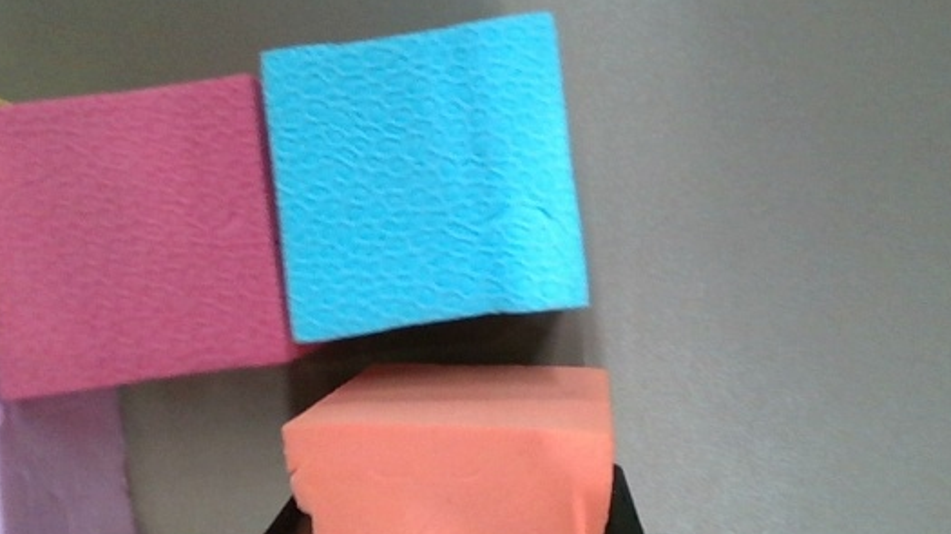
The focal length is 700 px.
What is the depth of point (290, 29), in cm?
20.3
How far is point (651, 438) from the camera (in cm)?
20.0
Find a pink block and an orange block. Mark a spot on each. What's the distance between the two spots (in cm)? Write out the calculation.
Pink block: at (127, 203), depth ≈ 14.4 cm
Orange block: at (453, 484), depth ≈ 12.5 cm
Offset across the image ≈ 8.6 cm
Depth offset = 14.4 - 12.5 = 1.9 cm
Straight-line distance = √(offset across the image² + depth offset²) = √(8.6² + 1.9²) = 8.8 cm
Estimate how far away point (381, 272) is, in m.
0.140
